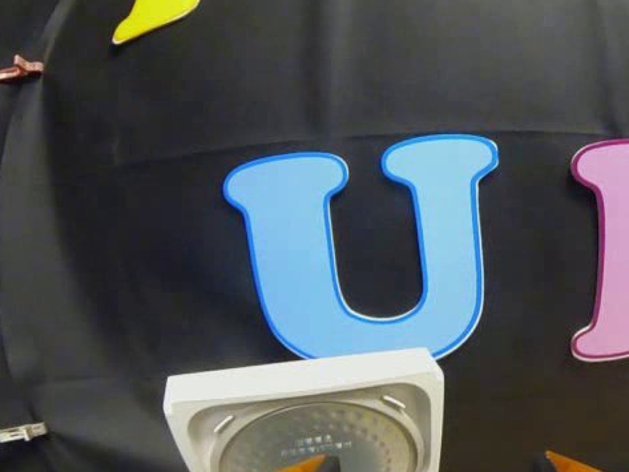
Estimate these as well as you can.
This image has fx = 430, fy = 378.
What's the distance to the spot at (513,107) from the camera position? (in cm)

The depth is 42.5 cm.

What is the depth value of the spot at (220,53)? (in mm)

Approximately 548 mm.

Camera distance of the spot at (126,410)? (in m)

Depth: 0.657 m.

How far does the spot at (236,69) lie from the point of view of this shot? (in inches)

Roughly 21.2 in from the viewpoint.

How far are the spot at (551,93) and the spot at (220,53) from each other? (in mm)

Best guess: 441 mm.

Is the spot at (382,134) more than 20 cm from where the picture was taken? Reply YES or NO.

YES

